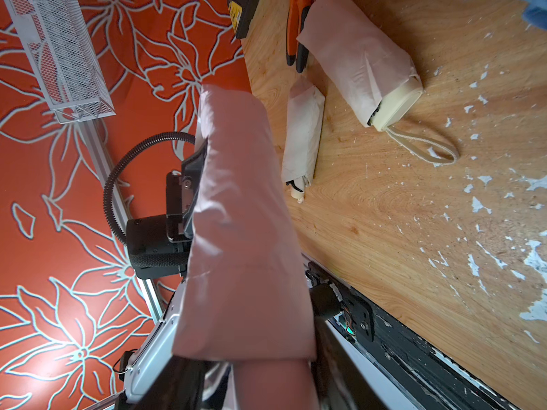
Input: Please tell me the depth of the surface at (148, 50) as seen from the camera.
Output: 56.6 centimetres
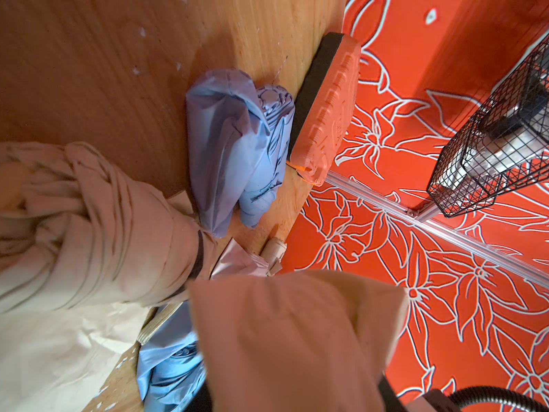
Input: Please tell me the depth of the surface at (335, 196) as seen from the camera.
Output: 89.4 centimetres
